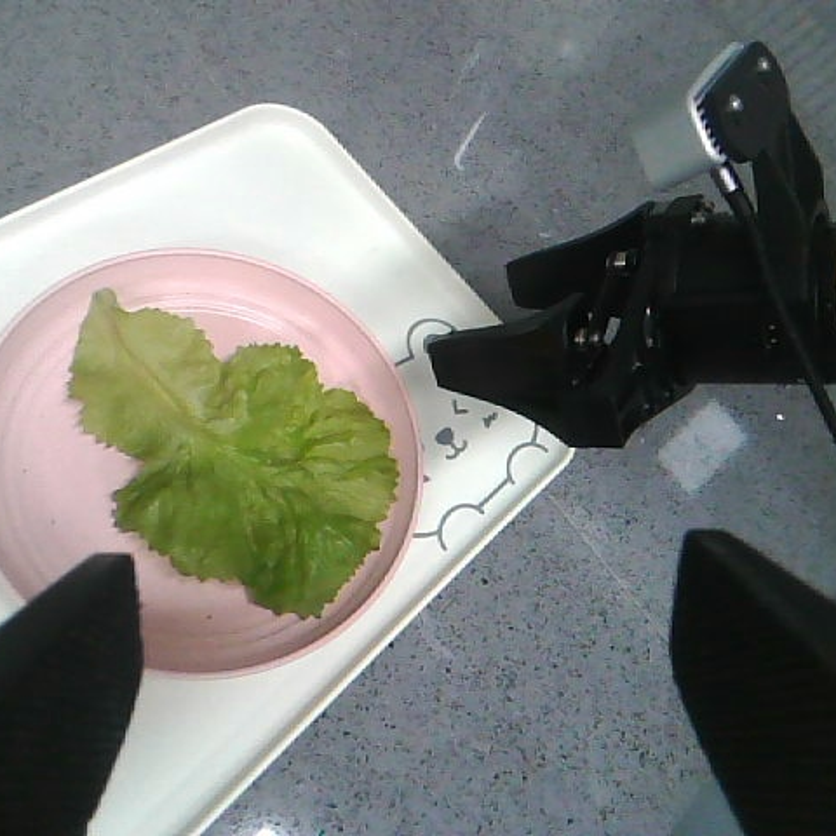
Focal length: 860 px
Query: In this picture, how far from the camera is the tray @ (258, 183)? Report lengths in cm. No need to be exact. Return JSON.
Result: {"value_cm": 46}
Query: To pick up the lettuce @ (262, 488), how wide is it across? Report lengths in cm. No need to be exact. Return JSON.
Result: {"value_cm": 14}
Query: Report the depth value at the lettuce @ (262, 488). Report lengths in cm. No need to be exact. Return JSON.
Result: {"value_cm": 38}
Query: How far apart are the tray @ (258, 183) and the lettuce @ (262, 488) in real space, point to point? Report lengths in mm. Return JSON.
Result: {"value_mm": 177}
